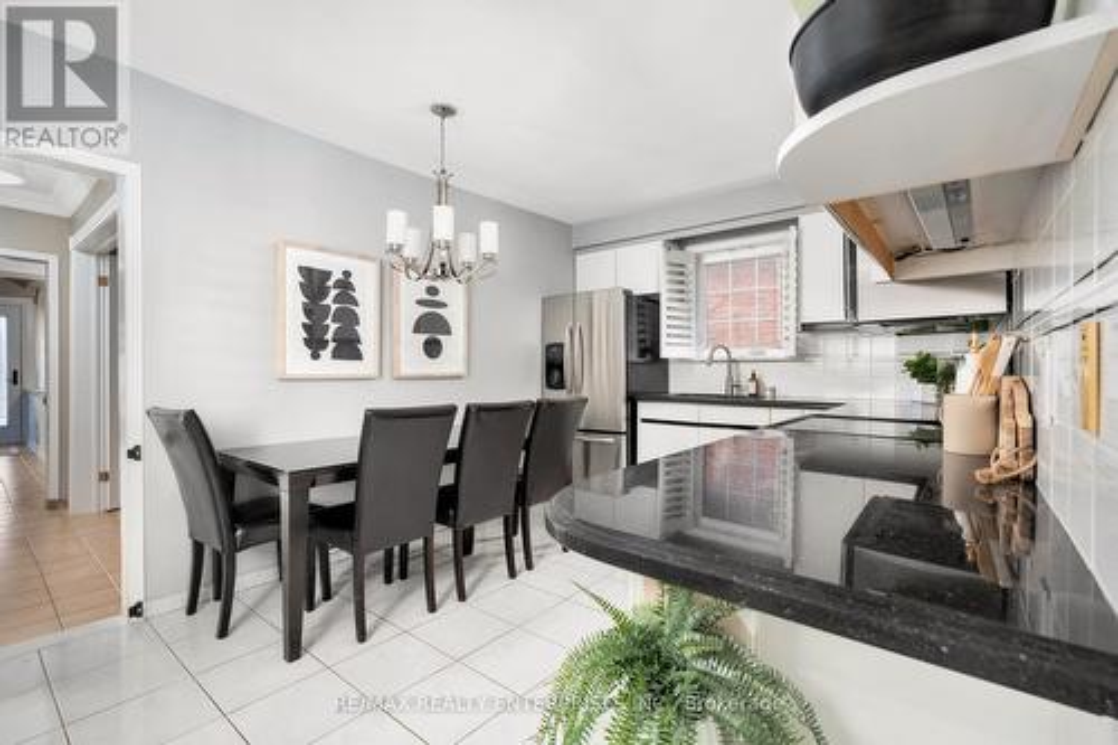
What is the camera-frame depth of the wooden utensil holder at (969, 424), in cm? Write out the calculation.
Edges: (969, 393), (969, 455)
Physical size across the line of sight: about 15.3 cm
Apparent size = 455 - 393 = 62 px
Focal length: about 520 px
Depth = focal length * physical size / apparent size = 520 * 15.3 / 62 = 128.3 cm
